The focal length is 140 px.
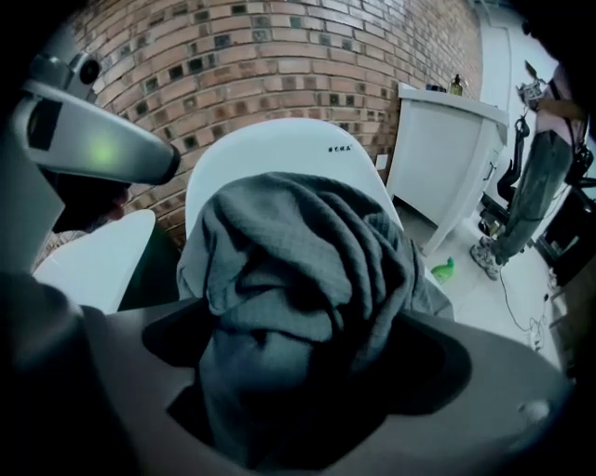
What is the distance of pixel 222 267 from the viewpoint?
83mm

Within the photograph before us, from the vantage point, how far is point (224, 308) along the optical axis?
0.251 ft

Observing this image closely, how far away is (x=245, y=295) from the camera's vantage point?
82 mm
